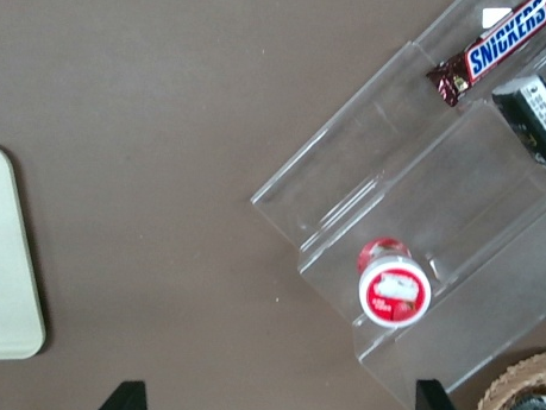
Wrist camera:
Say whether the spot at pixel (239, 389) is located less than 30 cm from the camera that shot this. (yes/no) no
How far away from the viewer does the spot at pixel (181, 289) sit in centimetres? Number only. 55.5
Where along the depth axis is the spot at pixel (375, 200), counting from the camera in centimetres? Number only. 50.0
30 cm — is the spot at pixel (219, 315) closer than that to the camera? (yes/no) no
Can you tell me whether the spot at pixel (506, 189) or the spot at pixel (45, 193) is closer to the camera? spot at pixel (506, 189)
